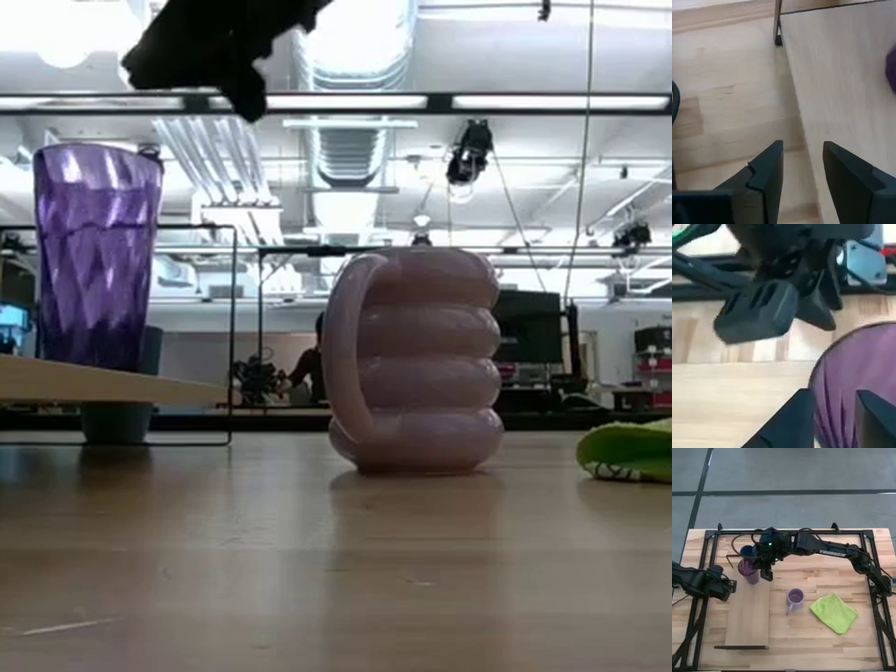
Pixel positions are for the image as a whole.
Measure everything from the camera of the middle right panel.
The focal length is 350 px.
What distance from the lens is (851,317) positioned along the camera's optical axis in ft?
1.42

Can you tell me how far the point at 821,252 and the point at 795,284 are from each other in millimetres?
53

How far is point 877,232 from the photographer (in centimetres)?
47.1

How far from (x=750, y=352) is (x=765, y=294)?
8.43 inches

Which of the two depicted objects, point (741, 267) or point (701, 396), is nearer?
point (701, 396)

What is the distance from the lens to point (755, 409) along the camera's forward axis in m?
0.34

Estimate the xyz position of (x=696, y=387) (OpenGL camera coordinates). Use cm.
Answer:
(-9.2, -5.5, -37.3)

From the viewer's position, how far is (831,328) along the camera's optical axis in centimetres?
31.5

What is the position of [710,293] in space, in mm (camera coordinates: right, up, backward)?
(-100, 58, -491)

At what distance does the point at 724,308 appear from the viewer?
24.5cm

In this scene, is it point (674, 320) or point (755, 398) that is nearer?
point (755, 398)

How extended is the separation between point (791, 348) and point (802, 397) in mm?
329

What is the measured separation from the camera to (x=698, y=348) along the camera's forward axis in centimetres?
45.4

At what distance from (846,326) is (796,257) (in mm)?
190

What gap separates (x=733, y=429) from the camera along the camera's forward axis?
337 millimetres

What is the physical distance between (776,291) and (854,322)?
225 mm

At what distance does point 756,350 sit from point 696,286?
0.464ft

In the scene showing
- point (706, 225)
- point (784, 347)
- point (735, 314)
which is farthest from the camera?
point (784, 347)

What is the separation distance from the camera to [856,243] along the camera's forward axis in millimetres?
442

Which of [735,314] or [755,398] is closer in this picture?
[735,314]

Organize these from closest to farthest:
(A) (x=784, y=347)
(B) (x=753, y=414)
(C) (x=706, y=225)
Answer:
(C) (x=706, y=225) → (B) (x=753, y=414) → (A) (x=784, y=347)

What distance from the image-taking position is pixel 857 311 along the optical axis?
0.44 meters

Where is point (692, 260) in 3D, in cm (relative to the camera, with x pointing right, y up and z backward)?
(-11.7, 9.7, -46.0)
